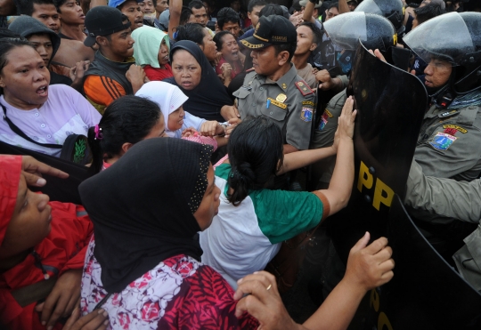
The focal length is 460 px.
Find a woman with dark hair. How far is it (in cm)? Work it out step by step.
Location: (264, 206)
Opposite edges: (209, 265), (352, 100)
Span in pixels = sqrt((352 - 209)**2 + (265 - 100)**2) = 218 px
Real span ~ 78.0 cm
Distance from the camera = focal length * real span / span in pixels = 460 * 78.0 / 218 = 164.6 cm
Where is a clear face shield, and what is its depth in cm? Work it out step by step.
Location: (347, 29)
Opposite edges: (328, 35), (365, 24)
Span in pixels = sqrt((365 - 328)**2 + (35 - 24)**2) = 39 px
Real span ~ 20.0 cm
Distance from the camera = focal length * real span / span in pixels = 460 * 20.0 / 39 = 235.9 cm
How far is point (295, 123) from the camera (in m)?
2.19
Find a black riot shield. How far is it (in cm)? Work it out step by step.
Location: (378, 145)
Opposite edges: (346, 259), (392, 67)
Span in pixels = sqrt((392 - 346)**2 + (259 - 67)**2) = 197 px
Real span ~ 64.7 cm
Distance from the camera = focal length * real span / span in pixels = 460 * 64.7 / 197 = 151.1 cm
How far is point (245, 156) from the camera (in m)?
1.62
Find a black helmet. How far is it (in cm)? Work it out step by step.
Location: (361, 31)
Opposite edges: (324, 27), (396, 36)
Span in pixels = sqrt((396 - 324)**2 + (36 - 27)**2) = 73 px
Real span ~ 36.1 cm
Distance from the camera = focal length * real span / span in pixels = 460 * 36.1 / 73 = 227.5 cm
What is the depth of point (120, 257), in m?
1.26
